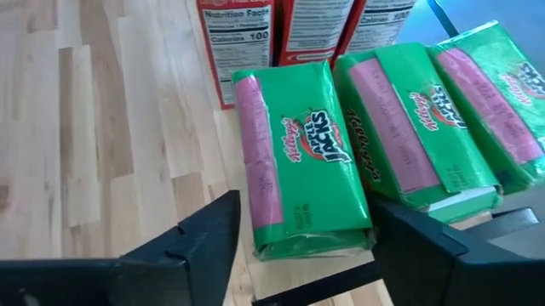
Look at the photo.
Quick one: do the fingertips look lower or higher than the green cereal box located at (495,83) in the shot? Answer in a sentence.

In the shot, the fingertips appear lower than the green cereal box located at (495,83).

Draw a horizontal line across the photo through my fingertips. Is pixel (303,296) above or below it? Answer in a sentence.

In the photo, pixel (303,296) is below the fingertips.

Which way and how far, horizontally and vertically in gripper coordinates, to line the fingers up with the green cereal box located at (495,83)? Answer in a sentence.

It's 8.0 cm right and 4.3 cm up.

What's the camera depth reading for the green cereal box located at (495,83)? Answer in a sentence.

It's about 11.3 cm away.

